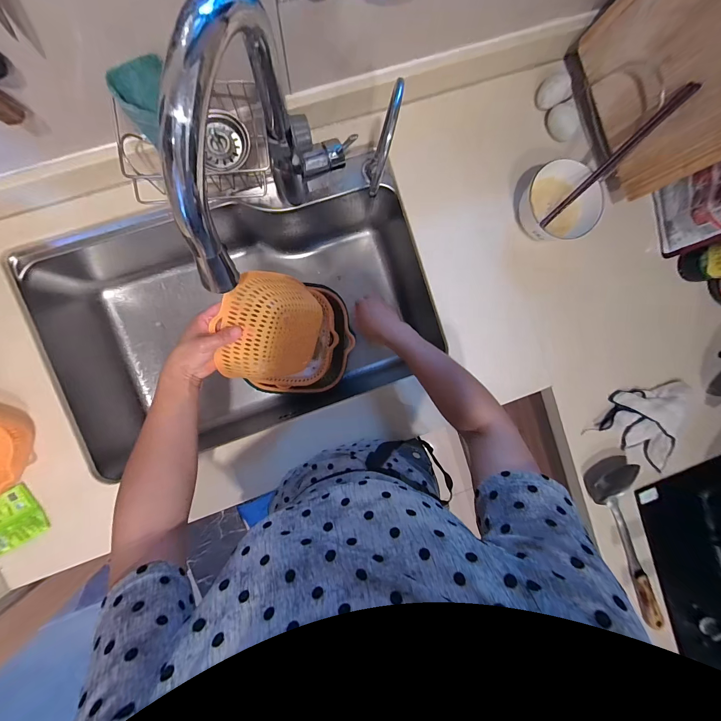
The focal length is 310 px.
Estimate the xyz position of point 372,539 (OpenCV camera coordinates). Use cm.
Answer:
(1.0, 15.0, 26.3)

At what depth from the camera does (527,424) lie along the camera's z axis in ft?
2.556

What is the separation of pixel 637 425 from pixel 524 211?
0.471 metres

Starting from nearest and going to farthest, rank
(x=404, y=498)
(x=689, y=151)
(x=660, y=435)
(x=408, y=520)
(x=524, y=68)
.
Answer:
(x=408, y=520) → (x=404, y=498) → (x=689, y=151) → (x=524, y=68) → (x=660, y=435)

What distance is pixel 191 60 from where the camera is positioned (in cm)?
19.6

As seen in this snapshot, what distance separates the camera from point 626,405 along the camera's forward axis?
1.985 ft

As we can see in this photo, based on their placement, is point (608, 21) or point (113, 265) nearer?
point (608, 21)

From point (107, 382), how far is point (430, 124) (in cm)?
84.1

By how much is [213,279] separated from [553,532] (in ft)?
1.275

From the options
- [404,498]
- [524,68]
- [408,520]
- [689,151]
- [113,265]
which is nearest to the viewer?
[408,520]

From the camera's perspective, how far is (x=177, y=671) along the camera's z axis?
0.693 ft

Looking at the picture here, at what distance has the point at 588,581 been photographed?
0.711 ft

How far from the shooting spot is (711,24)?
1.268 ft

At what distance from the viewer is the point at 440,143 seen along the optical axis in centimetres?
57.6

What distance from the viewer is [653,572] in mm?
628

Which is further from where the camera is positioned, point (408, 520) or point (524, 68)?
point (524, 68)

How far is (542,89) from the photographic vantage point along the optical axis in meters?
0.549

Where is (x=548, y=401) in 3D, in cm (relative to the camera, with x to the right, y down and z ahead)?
(38.1, 8.4, 63.7)

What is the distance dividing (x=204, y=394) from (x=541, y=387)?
0.727 m

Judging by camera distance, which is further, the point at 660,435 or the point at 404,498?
the point at 660,435

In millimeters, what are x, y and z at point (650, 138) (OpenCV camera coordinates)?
(444, -339, 480)

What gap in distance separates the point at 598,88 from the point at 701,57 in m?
0.135

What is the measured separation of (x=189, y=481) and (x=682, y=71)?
843 millimetres
